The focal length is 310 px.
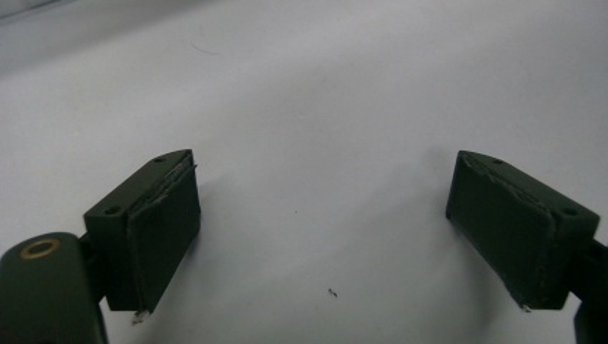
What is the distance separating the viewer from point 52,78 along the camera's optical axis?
0.126 m

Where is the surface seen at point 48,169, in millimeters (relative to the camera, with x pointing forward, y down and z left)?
(109, -1, 91)

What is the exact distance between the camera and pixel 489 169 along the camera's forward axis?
7.3cm

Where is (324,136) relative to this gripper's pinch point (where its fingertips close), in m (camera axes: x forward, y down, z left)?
(0.005, -0.015, 0.002)

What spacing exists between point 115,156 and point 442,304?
12.0 centimetres

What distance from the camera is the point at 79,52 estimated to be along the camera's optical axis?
13.2 centimetres

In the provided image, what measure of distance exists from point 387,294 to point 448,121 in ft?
0.231

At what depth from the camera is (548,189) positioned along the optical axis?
0.211ft

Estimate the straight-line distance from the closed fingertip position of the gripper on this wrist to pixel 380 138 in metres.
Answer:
0.025

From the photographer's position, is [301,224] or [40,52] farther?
[40,52]

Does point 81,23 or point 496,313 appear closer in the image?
point 496,313

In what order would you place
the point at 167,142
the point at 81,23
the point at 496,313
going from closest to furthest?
the point at 496,313 < the point at 167,142 < the point at 81,23

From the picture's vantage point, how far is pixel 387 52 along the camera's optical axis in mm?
136

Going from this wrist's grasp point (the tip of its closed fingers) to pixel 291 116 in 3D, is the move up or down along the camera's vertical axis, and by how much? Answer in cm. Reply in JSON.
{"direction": "up", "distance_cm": 2.3}

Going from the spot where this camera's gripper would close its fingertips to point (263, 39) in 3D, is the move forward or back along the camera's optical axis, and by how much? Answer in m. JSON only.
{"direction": "forward", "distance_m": 0.026}

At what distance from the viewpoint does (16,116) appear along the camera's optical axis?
11.8cm

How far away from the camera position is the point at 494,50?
13.7cm

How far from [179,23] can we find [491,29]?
14.3 cm

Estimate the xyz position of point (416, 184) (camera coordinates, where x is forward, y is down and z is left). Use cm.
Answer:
(11.0, 0.4, -4.0)

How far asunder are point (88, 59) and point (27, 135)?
0.039m

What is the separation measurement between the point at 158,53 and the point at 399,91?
103 mm

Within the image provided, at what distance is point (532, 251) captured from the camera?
0.060 m

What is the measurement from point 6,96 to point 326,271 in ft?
0.461

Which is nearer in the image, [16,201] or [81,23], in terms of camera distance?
[16,201]

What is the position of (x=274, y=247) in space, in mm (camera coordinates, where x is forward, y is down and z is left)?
(100, 24, 9)

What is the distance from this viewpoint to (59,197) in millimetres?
105

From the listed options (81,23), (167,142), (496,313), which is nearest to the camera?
(496,313)
